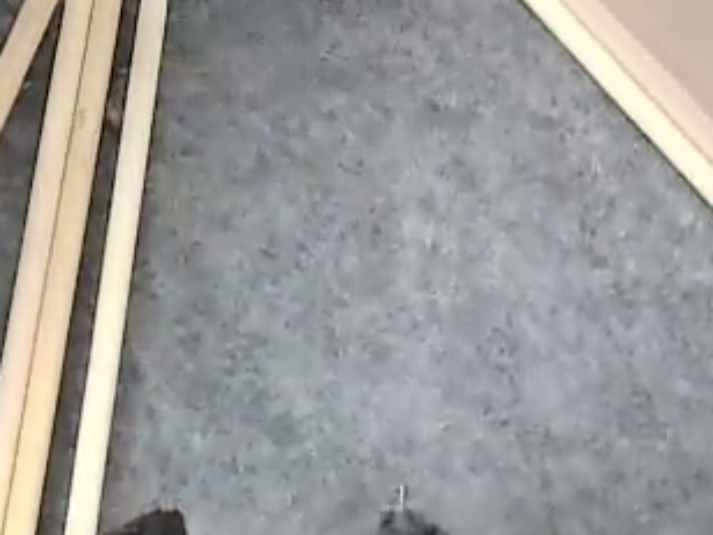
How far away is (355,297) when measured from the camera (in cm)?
21.1

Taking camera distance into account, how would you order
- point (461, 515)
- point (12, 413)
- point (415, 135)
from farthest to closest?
point (415, 135) → point (461, 515) → point (12, 413)

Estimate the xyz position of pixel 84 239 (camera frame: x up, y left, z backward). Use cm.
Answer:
(0.5, 5.2, -19.8)

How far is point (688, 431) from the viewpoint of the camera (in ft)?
0.73

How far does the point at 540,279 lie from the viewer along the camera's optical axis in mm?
223

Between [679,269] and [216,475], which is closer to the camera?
[216,475]

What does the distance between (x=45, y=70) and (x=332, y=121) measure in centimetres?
5.8

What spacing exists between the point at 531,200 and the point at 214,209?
2.66 inches

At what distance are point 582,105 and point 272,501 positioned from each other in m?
0.11

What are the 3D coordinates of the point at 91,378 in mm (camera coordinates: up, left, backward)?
(-20, 49, -188)

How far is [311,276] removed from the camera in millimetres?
210

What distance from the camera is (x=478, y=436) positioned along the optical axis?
0.687ft

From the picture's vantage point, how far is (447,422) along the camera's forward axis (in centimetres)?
20.9

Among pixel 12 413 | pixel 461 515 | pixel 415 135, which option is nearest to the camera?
pixel 12 413

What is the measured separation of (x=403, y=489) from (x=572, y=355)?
4.6 cm

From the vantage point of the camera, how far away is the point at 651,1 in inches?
8.81

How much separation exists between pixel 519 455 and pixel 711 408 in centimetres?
4.4

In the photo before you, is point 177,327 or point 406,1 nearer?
point 177,327

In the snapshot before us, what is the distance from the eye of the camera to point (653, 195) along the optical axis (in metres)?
0.23

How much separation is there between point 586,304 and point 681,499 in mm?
44

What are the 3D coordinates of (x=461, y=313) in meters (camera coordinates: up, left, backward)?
(-0.010, -0.021, -0.216)

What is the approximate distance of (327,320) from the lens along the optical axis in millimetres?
208
